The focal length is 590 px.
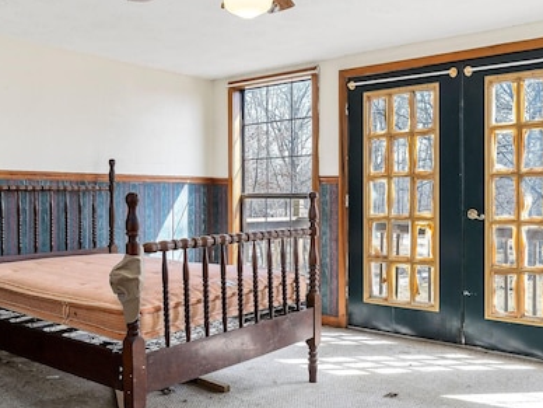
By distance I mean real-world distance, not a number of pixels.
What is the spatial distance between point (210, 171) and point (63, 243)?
1.88 metres

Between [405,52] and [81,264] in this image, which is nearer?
[81,264]

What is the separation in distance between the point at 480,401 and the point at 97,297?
2152 mm

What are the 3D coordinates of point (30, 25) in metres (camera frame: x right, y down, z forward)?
(-1.66, -1.22, 3.84)

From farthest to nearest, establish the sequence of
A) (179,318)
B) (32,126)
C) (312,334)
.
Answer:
(32,126) → (312,334) → (179,318)

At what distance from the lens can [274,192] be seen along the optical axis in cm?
562

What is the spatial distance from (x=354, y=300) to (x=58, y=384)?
2.53 meters

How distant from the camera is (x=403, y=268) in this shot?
4.78 m

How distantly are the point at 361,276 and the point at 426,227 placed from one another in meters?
0.68

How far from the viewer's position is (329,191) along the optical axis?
5107 mm

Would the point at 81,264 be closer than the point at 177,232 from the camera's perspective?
Yes

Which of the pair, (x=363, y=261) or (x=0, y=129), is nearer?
(x=0, y=129)

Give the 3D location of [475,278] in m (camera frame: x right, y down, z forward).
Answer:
(1.45, 0.53, 4.42)

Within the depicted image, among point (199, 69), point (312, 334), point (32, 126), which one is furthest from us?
point (199, 69)

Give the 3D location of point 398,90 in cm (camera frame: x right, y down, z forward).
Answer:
(99, -90, 472)

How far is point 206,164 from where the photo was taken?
19.4 ft

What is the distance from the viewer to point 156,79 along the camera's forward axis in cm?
532

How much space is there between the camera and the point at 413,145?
15.3 feet

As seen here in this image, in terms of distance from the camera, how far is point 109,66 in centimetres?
489

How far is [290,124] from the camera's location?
5.50m

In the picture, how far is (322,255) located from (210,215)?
52.2 inches

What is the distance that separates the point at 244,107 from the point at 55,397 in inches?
136

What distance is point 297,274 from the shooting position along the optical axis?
352 cm
